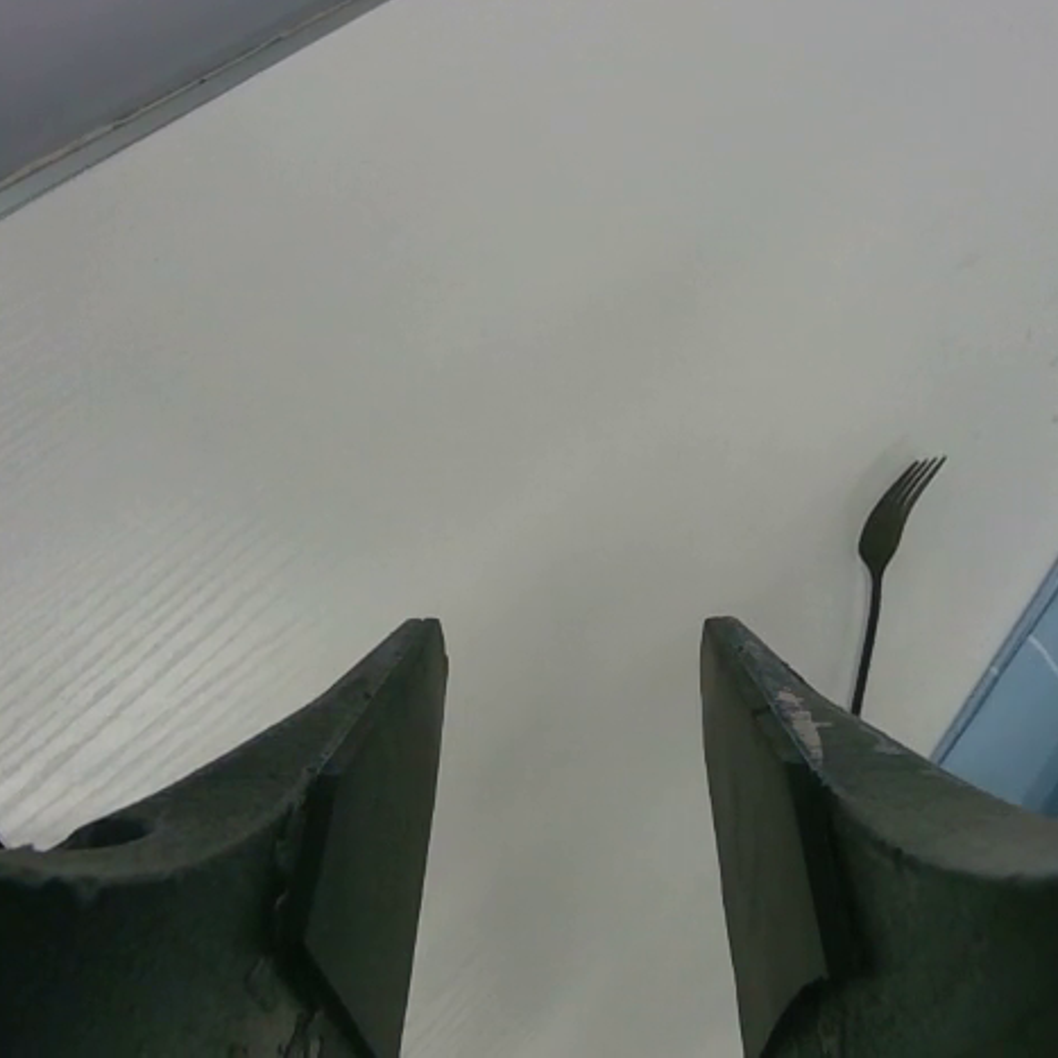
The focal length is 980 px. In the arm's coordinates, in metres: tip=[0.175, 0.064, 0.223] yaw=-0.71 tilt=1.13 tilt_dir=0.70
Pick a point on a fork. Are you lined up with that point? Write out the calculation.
Fork: at (884, 524)
Where the gripper would land if lowered vertically: (390, 696)
Offset right in the image ≈ 0.211 m
Offset up in the image ≈ 0.076 m
Image right, in the arm's axes = (cos(yaw), sin(yaw)) = (cos(-0.71), sin(-0.71)) = (0.758, -0.652)
Image up, in the arm's axes = (-sin(yaw), cos(yaw)) = (0.652, 0.758)
Move = offset right × image right + offset up × image up = 0.211 × (0.758, -0.652) + 0.076 × (0.652, 0.758) = (0.209, -0.080) m
New position = tip + move = (0.175, 0.064) + (0.209, -0.080) = (0.384, -0.016) m
Length of the move = √(0.209² + (-0.080)²) = 0.224 m
Lined up (within 0.02 m)? 0.224 ≥ 0.02, so no
